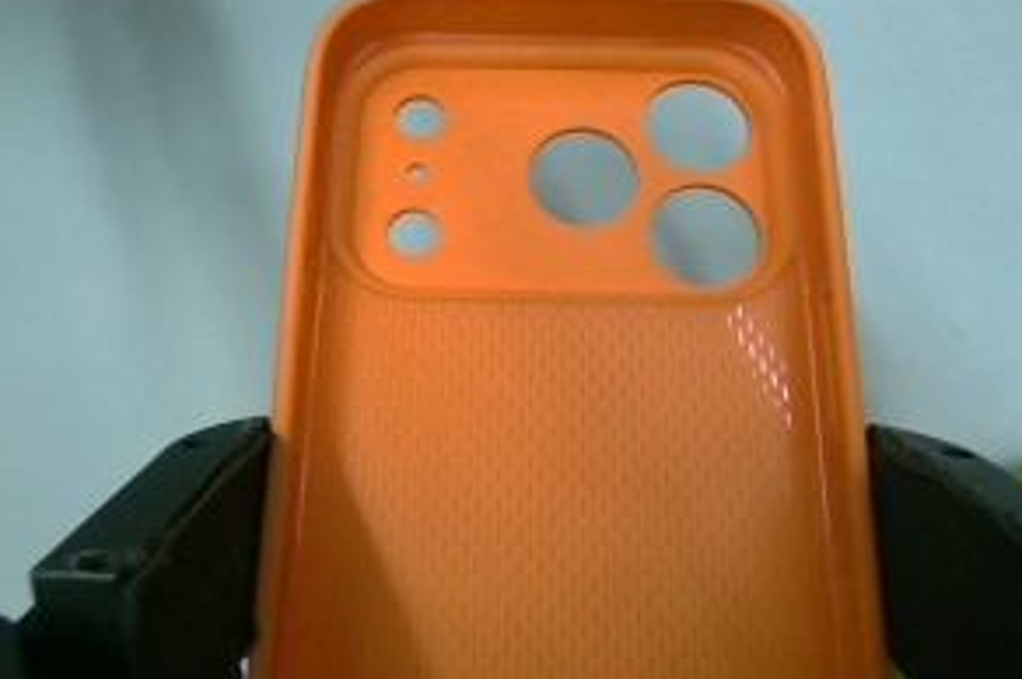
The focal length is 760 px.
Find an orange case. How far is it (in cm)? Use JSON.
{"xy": [572, 631], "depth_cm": 8.7}
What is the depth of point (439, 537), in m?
0.090
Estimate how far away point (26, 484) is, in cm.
15.2
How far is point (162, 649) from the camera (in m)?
0.063
